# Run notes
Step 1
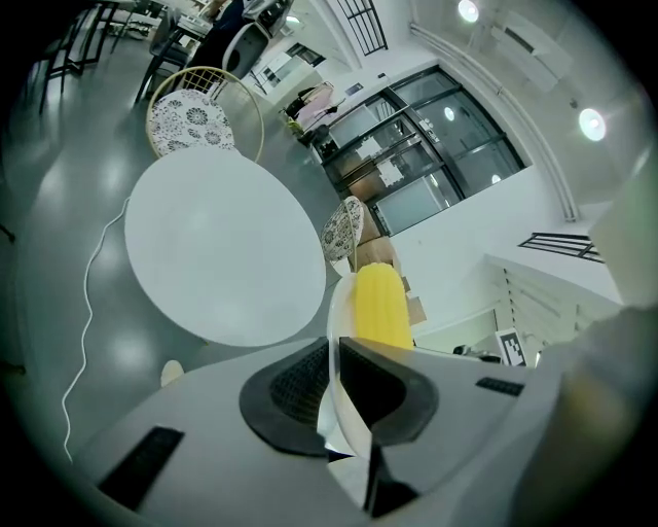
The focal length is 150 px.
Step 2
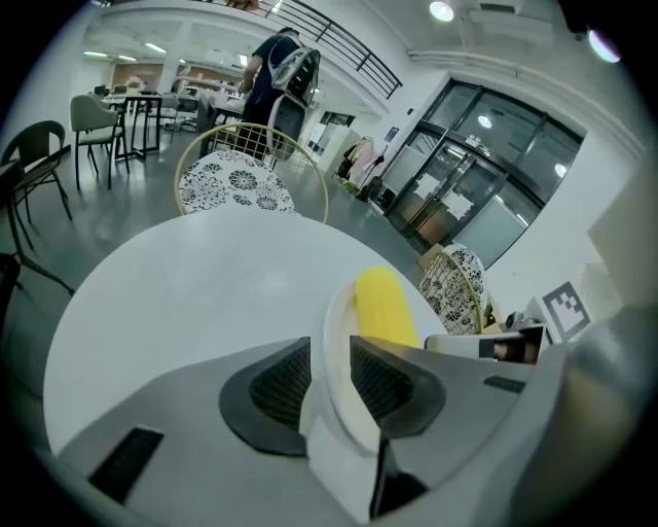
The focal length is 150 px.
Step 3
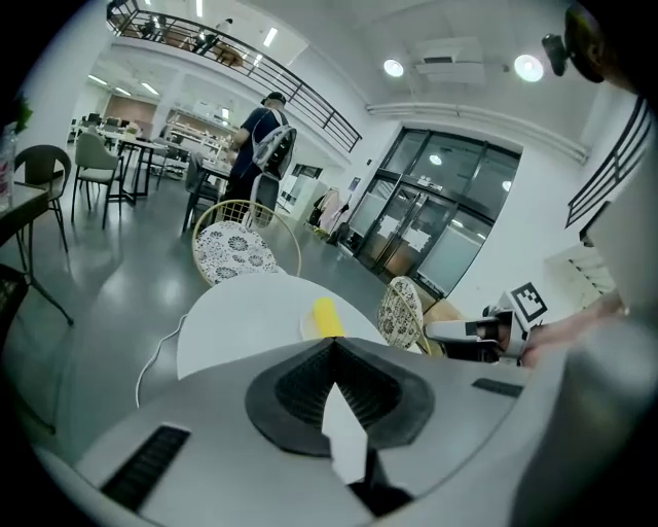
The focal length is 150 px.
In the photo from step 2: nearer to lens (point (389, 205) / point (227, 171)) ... point (227, 171)
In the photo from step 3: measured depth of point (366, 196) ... 4.4 m
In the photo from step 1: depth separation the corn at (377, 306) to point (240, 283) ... 0.1 m
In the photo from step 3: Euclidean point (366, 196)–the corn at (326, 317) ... 4.7 m
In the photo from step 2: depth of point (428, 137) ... 2.8 m
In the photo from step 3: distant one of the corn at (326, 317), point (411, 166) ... point (411, 166)
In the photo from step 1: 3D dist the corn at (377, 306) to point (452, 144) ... 4.5 m
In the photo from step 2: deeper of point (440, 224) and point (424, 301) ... point (440, 224)
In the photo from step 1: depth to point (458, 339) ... 2.8 m
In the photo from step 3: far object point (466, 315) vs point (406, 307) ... point (466, 315)
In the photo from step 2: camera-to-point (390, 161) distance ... 3.5 m
